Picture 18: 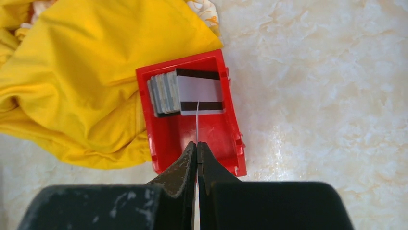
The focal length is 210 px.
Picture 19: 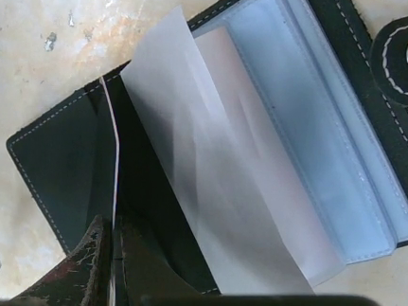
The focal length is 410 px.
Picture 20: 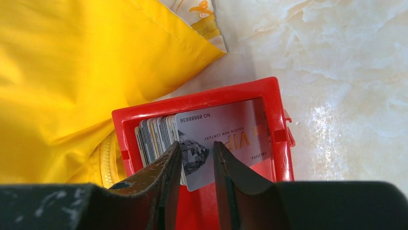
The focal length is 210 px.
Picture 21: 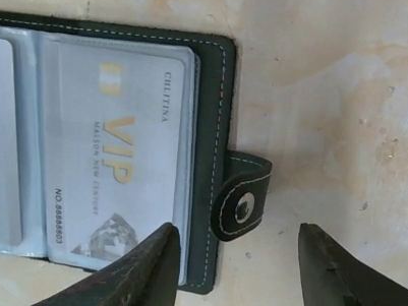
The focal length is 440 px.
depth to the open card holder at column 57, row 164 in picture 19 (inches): 7.2
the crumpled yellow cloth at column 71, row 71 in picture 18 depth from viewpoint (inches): 10.5
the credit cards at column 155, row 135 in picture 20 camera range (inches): 6.0
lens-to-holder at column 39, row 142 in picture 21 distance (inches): 7.0
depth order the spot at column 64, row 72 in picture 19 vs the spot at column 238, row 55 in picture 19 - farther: spot at column 64, row 72 in picture 19
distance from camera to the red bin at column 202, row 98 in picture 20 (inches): 5.5
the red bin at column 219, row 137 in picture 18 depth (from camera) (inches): 13.4
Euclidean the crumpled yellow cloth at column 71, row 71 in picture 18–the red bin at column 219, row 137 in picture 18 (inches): 9.0
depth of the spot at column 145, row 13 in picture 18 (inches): 12.2
